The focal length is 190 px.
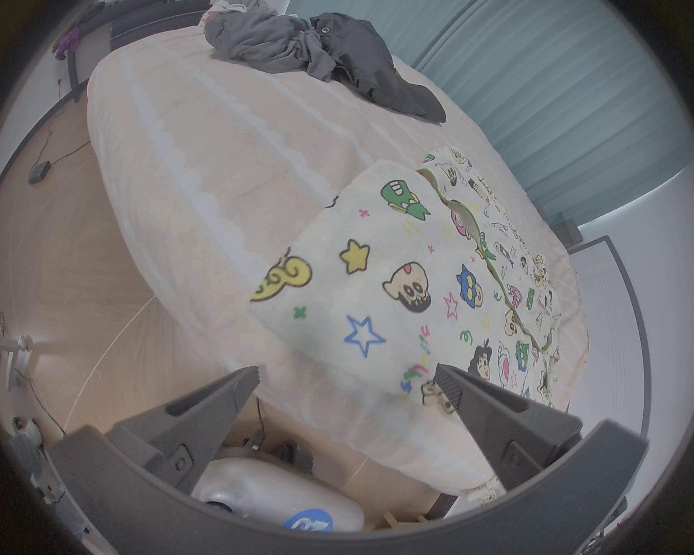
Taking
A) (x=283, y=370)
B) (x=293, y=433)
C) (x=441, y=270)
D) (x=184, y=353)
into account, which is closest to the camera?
(x=283, y=370)

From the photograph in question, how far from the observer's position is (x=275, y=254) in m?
0.11

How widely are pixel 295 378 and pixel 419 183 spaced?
0.656 feet

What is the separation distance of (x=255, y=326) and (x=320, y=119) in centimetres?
21.4

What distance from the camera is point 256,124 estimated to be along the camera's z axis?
0.13 metres

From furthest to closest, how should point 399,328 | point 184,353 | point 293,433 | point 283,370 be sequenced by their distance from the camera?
point 293,433
point 184,353
point 399,328
point 283,370

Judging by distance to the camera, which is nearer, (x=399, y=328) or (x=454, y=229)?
(x=399, y=328)

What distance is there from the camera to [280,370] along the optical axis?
10.6 cm

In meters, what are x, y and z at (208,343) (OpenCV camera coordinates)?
(-0.099, 0.047, 0.112)

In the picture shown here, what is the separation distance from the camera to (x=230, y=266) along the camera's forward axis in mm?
99

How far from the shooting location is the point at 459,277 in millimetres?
167

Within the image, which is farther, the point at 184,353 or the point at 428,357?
the point at 184,353

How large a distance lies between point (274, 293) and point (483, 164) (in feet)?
2.10

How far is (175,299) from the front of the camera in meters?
0.11

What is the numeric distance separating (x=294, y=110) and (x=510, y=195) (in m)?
0.71

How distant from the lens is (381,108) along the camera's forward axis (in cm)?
24.1

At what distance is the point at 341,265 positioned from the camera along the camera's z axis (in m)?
0.12

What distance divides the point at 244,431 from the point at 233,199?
1.810 ft

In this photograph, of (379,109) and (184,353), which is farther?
(184,353)

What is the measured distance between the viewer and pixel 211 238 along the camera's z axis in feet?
0.32

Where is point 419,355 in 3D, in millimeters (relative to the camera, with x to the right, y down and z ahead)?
(55, 58, 130)

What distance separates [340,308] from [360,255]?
38mm

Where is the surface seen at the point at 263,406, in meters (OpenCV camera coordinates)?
(-0.218, 0.338, 0.411)
